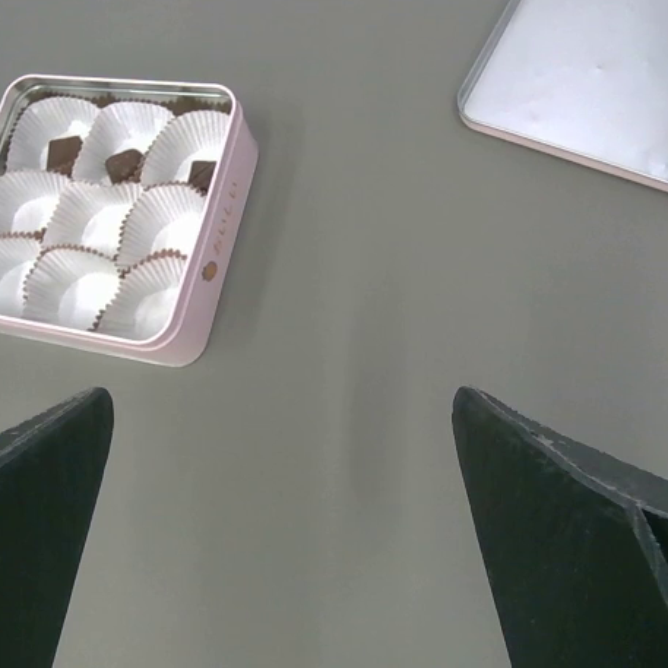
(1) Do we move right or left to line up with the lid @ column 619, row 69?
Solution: right
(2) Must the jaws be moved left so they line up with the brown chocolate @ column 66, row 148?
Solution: Yes.
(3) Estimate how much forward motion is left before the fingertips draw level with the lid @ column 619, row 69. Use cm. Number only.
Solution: 29.1
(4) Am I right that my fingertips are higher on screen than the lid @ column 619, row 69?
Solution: No.
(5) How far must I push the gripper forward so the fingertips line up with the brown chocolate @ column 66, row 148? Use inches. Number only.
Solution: 11.6
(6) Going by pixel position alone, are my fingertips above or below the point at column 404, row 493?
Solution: Above.
